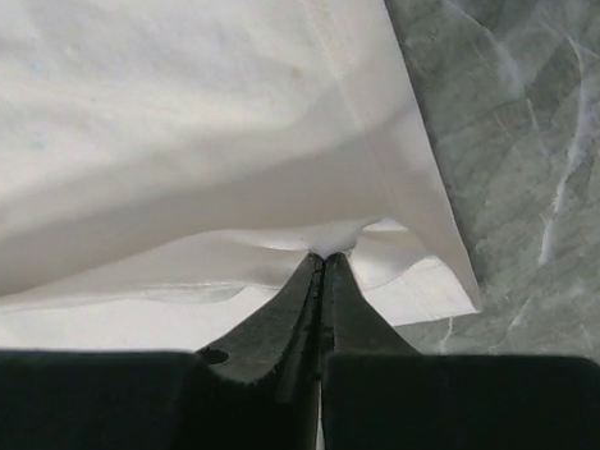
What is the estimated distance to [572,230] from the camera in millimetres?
186

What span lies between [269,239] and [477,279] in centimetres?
9.0

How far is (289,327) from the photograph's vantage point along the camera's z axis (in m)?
0.09

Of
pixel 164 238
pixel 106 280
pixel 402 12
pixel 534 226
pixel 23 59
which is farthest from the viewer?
pixel 106 280

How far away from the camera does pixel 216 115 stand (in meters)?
0.17

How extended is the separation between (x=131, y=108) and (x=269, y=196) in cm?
5.6

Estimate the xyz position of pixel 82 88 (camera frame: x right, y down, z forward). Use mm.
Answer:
(-70, -44, 166)

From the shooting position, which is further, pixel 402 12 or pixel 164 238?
pixel 164 238

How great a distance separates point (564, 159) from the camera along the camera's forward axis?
0.16m

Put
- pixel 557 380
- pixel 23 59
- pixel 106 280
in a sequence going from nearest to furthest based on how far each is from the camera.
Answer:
1. pixel 557 380
2. pixel 23 59
3. pixel 106 280

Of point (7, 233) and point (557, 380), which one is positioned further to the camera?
point (7, 233)

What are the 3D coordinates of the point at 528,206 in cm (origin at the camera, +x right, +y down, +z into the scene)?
(8.5, -0.7, 18.0)

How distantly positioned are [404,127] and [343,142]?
0.02 metres

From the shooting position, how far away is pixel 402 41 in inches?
5.61

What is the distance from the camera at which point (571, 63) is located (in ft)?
0.46

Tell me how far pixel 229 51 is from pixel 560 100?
10.4 centimetres

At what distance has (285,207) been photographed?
0.19 meters

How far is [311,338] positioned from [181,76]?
10.5cm

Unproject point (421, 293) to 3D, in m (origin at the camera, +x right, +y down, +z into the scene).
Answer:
(0.053, 0.030, 0.218)

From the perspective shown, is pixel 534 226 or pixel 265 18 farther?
pixel 534 226

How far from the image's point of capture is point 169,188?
0.19 m

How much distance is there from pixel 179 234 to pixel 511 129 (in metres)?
0.13

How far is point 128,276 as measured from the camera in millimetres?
230
